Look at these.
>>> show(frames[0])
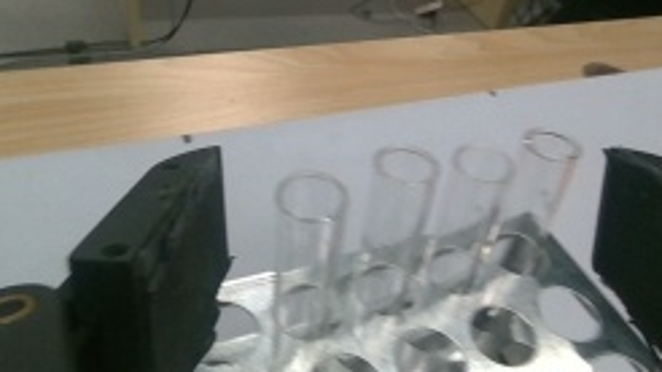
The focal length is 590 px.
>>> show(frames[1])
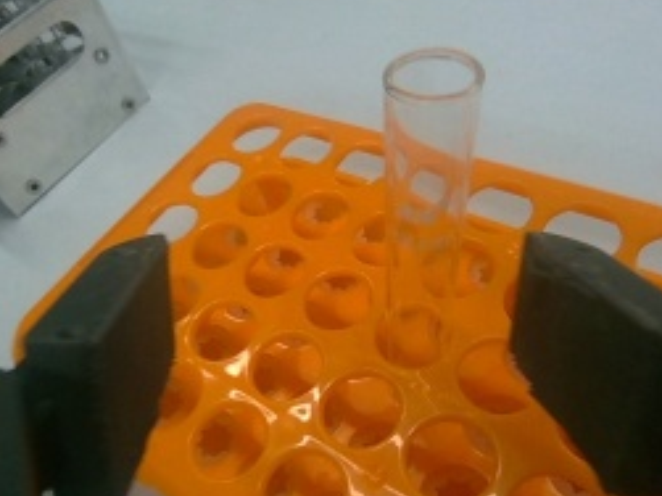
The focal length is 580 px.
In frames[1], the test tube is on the right.
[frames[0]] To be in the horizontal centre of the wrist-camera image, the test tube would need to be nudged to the left.
